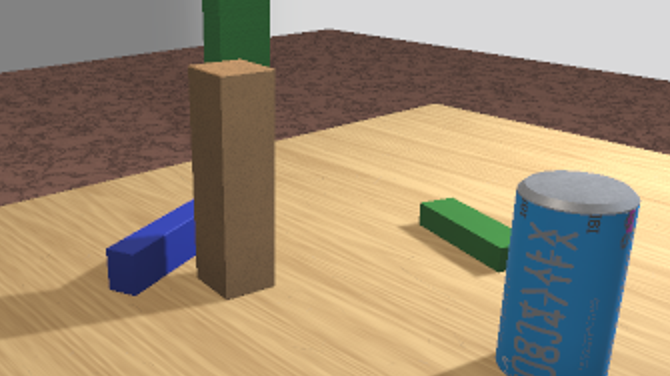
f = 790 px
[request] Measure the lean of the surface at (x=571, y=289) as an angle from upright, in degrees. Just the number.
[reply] 0
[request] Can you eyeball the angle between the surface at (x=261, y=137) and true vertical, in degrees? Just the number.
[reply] 0
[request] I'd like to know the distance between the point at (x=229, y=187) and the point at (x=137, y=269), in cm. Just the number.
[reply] 9.7
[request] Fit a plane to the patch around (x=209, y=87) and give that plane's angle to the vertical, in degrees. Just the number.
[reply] 0
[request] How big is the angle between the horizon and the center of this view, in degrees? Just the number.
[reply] 19
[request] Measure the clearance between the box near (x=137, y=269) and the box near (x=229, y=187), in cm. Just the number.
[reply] 2.4
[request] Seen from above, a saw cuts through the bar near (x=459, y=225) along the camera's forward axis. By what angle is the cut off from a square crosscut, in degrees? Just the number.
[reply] 62
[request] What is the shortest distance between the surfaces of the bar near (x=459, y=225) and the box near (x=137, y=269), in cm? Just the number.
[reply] 18.5
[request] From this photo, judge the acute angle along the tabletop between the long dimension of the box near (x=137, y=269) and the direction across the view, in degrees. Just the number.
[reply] 67
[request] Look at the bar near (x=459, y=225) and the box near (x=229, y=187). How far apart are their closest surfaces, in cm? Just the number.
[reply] 17.2
